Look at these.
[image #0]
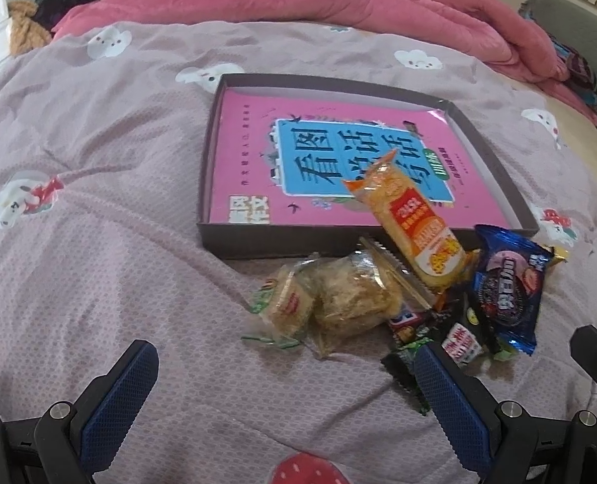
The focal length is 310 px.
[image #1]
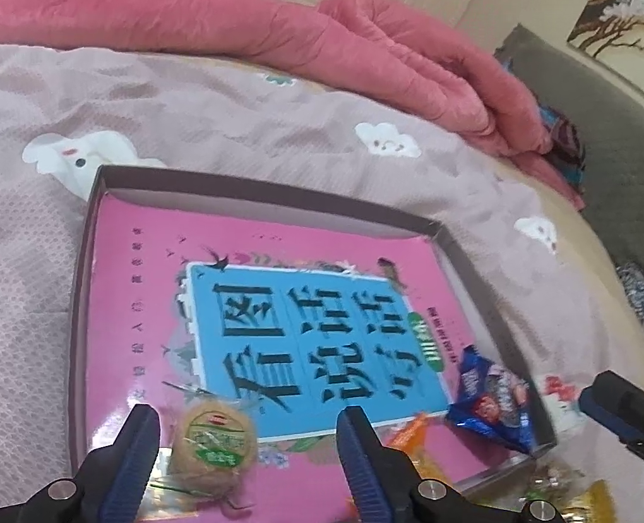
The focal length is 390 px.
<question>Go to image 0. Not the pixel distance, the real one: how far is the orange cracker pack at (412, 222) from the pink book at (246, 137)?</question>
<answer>18.6 cm</answer>
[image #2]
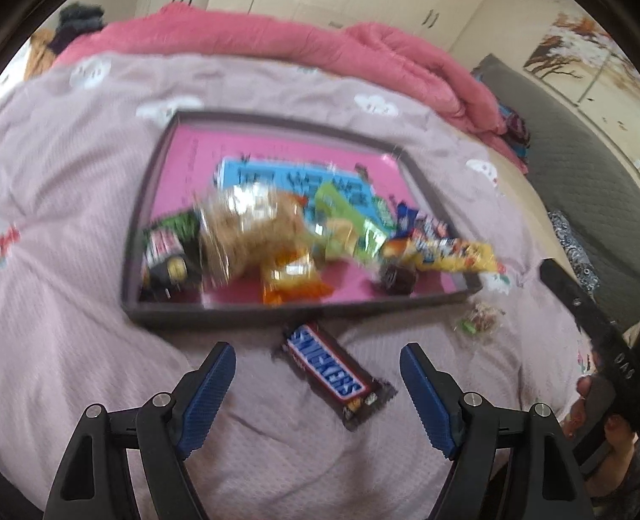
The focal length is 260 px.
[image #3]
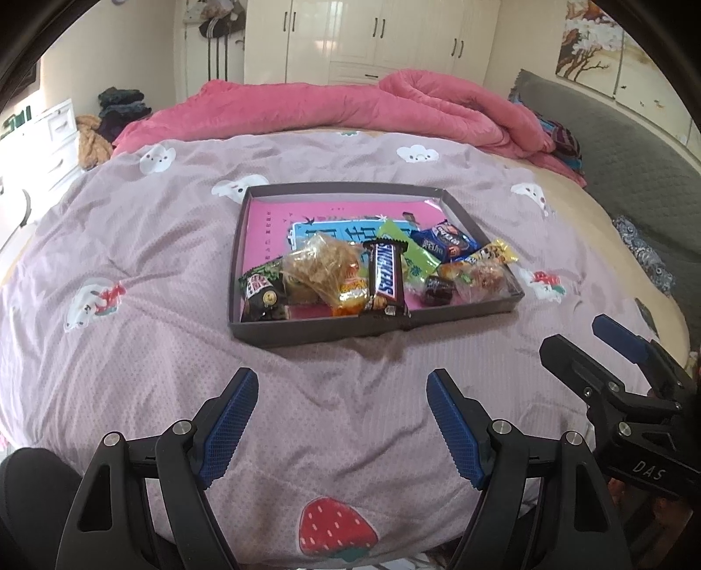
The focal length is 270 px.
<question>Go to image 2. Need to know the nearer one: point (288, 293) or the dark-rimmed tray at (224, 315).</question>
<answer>the dark-rimmed tray at (224, 315)</answer>
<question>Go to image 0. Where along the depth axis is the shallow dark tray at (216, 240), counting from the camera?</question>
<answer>19.4 cm</answer>
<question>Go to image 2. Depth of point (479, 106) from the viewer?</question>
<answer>80.4 cm</answer>
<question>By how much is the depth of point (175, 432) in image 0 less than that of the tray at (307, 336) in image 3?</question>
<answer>8.1 cm</answer>
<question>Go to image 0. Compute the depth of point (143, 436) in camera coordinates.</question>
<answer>13.4 cm</answer>
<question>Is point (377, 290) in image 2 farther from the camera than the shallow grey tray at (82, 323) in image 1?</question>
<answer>yes</answer>
